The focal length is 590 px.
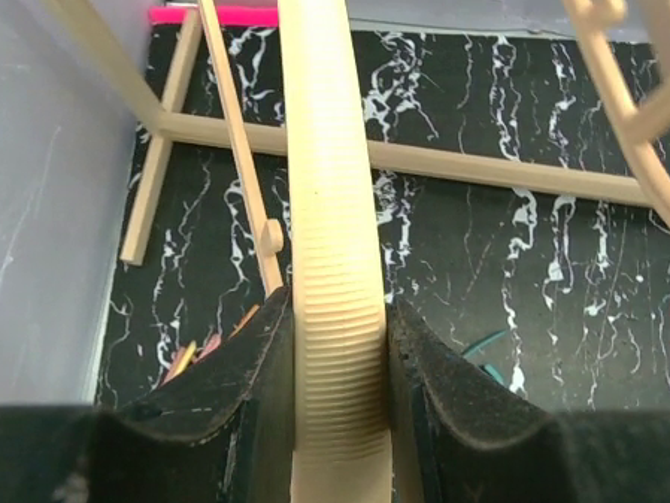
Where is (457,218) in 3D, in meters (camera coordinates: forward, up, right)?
(0.567, 0.032, 0.119)

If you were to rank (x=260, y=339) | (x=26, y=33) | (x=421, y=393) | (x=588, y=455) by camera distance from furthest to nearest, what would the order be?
(x=26, y=33) > (x=260, y=339) > (x=421, y=393) > (x=588, y=455)

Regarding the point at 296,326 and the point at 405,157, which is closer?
the point at 296,326

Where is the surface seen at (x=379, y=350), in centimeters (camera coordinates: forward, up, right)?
(12.7, -2.1, 1.0)

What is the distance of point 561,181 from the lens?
55.4 cm

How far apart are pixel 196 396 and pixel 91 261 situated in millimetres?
519

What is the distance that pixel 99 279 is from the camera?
1.848ft

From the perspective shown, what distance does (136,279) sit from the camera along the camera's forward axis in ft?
1.860

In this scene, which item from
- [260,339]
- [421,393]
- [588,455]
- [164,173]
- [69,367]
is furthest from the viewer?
[164,173]

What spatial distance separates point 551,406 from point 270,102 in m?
0.401

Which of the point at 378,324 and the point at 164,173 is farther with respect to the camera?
the point at 164,173

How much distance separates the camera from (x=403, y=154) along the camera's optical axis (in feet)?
1.828

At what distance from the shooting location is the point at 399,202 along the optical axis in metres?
0.573

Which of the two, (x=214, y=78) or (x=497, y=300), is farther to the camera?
(x=214, y=78)

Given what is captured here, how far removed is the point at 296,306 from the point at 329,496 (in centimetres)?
4.3

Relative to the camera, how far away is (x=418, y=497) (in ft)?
0.248

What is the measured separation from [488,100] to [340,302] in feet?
1.711

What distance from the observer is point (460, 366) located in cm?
9.2

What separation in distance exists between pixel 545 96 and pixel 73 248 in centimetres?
48.3

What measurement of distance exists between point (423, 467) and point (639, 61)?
65.1cm

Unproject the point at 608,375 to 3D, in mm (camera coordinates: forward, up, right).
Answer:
(529, -113, 249)

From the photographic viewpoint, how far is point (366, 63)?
60.9 centimetres

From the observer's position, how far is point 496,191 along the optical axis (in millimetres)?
571
